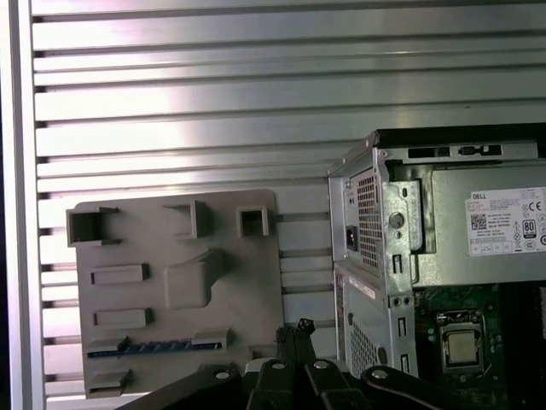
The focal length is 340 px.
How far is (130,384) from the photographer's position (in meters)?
0.360

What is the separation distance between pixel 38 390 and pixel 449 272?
425 mm

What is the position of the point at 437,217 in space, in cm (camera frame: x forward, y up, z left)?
(21.9, -0.5, -10.8)

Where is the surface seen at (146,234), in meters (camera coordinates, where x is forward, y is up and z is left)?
(0.364, -0.027, 0.135)

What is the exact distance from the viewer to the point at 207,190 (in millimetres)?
374

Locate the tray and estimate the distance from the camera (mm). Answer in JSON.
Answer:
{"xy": [171, 231], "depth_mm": 364}

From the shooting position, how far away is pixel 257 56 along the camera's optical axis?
380 millimetres

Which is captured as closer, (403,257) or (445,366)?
(403,257)

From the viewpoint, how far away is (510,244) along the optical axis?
0.221 meters

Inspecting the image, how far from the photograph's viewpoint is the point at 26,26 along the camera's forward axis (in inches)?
14.85

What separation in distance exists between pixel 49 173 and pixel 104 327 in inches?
7.07

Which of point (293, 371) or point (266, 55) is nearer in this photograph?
point (293, 371)

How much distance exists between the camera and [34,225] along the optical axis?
0.369 m

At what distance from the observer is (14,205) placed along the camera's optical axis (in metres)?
0.369

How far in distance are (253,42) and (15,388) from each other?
1.511 ft

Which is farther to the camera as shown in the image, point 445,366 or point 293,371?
point 445,366

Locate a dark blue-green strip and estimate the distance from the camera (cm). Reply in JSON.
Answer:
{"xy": [157, 347], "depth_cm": 34.6}

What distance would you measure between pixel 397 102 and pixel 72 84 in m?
0.367

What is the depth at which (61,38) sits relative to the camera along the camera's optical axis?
1.239 feet
